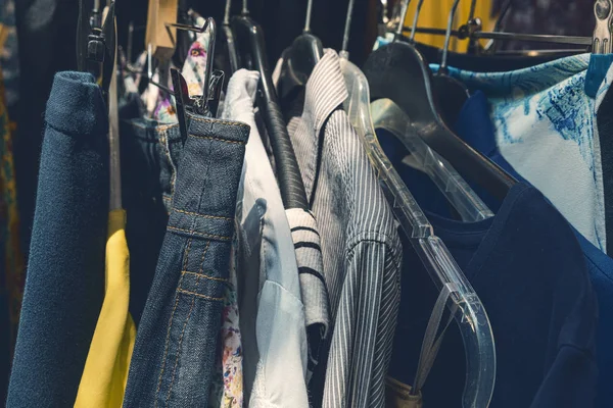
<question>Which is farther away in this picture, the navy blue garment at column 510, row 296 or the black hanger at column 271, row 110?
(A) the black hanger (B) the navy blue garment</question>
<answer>A</answer>
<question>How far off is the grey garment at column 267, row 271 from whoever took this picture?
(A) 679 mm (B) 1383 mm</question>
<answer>A</answer>
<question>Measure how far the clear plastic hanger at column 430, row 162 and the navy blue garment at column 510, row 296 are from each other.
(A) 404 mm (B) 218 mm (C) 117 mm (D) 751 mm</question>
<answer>B</answer>
